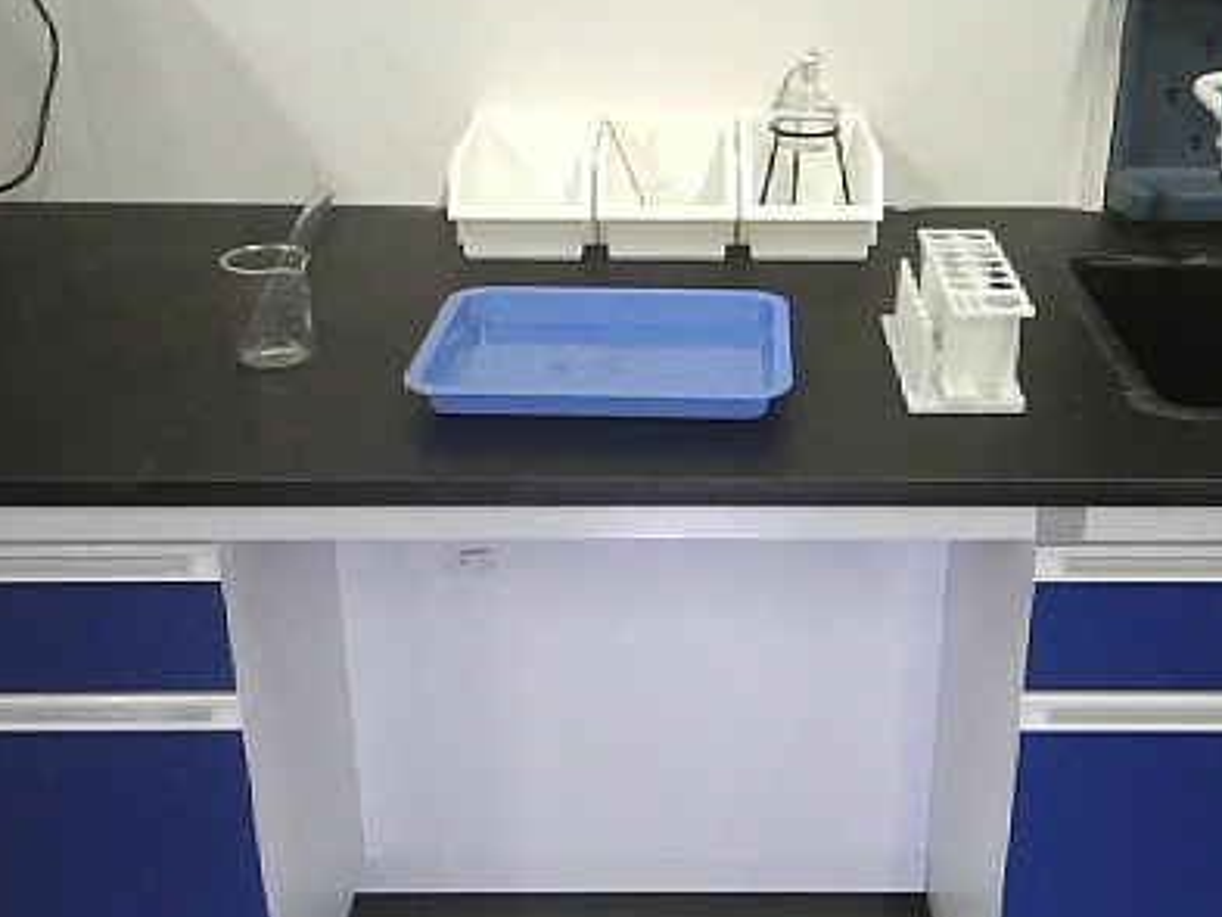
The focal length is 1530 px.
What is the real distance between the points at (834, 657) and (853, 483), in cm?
54.0
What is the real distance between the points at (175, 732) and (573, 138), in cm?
84.2
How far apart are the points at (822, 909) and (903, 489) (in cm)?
82.4
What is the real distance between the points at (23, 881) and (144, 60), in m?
0.969
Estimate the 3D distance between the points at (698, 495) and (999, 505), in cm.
24.0
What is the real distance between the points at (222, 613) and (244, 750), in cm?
13.8
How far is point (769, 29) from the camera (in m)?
1.765
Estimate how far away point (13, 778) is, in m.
1.362
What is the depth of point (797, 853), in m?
1.807
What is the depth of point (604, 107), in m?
1.812
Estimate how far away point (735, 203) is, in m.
1.648
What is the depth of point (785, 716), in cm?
172.3
